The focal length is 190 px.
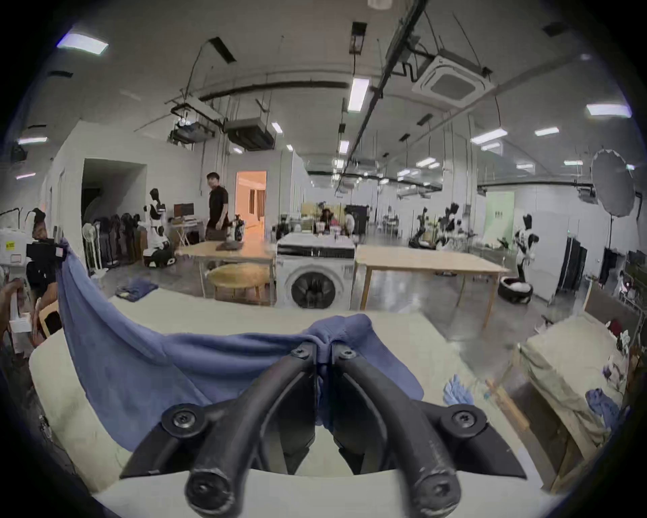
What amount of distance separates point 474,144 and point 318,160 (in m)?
5.97

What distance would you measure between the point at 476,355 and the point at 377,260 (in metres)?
1.36

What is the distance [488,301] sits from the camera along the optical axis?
233.1 cm

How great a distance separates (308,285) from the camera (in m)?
1.47

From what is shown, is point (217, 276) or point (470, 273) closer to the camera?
point (470, 273)

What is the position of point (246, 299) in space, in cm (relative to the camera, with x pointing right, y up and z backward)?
(-94.0, -49.8, -220.6)

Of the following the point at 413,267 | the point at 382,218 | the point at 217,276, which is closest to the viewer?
the point at 413,267

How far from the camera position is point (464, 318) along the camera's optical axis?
6.352 feet

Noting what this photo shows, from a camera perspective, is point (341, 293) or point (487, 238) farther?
point (487, 238)

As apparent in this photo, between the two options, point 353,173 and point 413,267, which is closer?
point 413,267

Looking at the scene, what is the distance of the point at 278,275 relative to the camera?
142.3 cm

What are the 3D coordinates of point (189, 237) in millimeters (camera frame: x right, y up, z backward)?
(-3824, 626, -4621)

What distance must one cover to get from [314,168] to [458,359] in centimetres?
771.7

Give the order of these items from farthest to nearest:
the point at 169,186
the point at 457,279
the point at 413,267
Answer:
1. the point at 169,186
2. the point at 457,279
3. the point at 413,267

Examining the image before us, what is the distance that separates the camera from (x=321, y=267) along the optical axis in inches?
55.12

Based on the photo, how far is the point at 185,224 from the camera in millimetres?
3995

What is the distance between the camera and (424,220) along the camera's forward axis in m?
5.84

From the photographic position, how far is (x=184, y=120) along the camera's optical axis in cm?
338.6

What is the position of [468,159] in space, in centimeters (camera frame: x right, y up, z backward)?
(487.0, 333.4, -461.8)

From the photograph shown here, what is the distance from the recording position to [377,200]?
7002 millimetres

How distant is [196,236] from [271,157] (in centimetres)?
349.0

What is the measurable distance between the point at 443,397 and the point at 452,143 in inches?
281.32

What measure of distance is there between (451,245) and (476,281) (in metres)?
0.99
